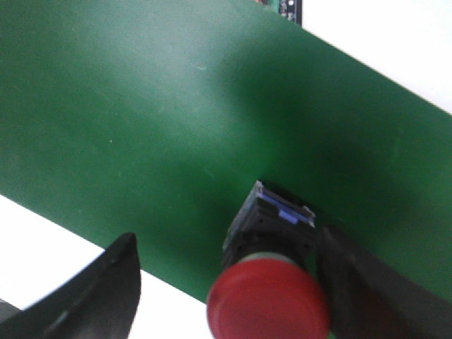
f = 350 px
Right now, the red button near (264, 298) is 1.9 cm from the gripper tips.
